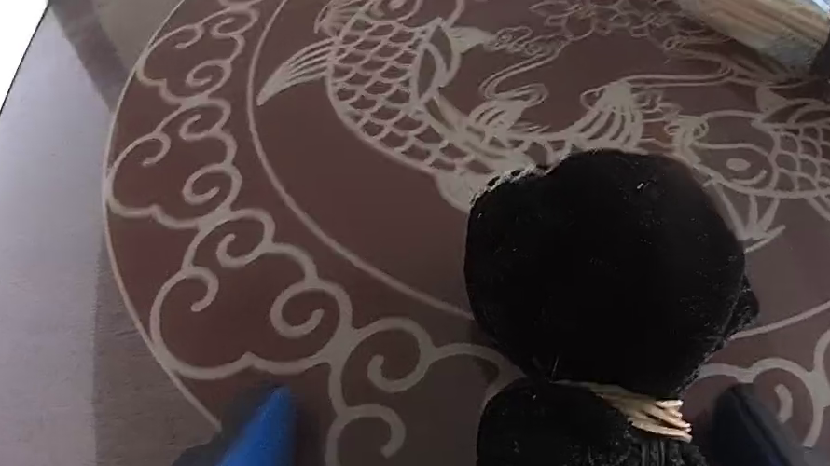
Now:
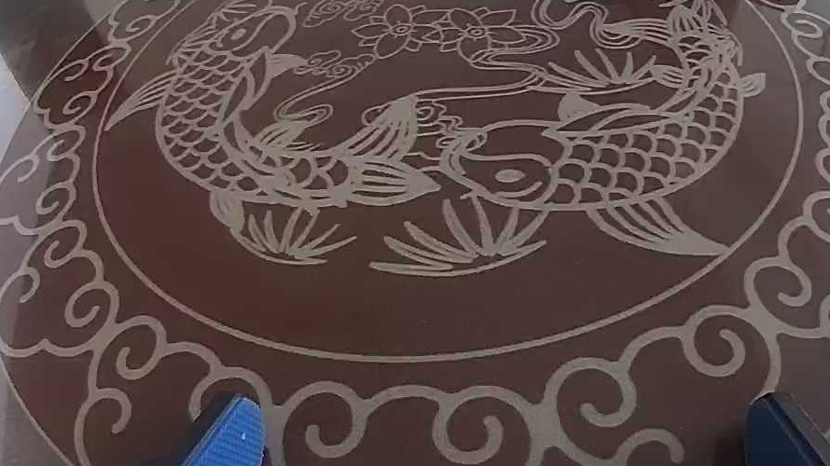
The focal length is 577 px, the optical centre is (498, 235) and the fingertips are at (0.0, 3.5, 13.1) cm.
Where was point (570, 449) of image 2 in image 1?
out of view
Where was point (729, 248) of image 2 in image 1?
out of view
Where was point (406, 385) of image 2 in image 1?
[708, 364]
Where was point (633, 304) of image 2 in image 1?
out of view
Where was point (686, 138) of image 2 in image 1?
out of view
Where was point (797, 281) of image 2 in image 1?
out of view
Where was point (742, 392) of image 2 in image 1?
out of view
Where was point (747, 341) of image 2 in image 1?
out of view
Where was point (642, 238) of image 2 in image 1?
out of view
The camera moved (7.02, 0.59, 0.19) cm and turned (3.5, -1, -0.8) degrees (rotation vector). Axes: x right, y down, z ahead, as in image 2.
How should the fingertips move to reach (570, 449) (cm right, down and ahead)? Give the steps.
In image 1: out of view, so can't triangulate
Depth by eye ≈ 11.2 cm
Right of the camera ≈ 1.5 cm
Down from the camera ≈ 4.4 cm
Offset = (right, down, depth) − fingertips = (1.5, 4.4, 11.2) − (0.0, 3.5, 13.1) = (1.5, 0.9, -1.9) cm
Would closing now pinch that exact spot? yes
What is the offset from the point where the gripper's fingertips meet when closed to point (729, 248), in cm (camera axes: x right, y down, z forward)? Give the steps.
In image 1: out of view, so can't triangulate
Depth by eye ≈ 14.1 cm
Right of the camera ≈ 6.0 cm
Down from the camera ≈ 0.3 cm
Offset = (right, down, depth) − fingertips = (6.0, 0.3, 14.1) − (0.0, 3.5, 13.1) = (6.0, -3.2, 1.0) cm
Would closing now pinch that exact spot? no
